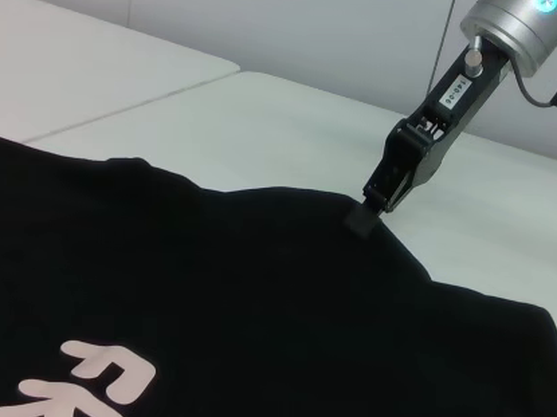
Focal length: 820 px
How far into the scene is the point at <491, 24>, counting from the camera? around 47.0cm
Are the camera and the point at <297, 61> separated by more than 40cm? yes
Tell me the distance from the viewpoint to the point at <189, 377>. around 36.8cm
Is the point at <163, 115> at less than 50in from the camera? yes
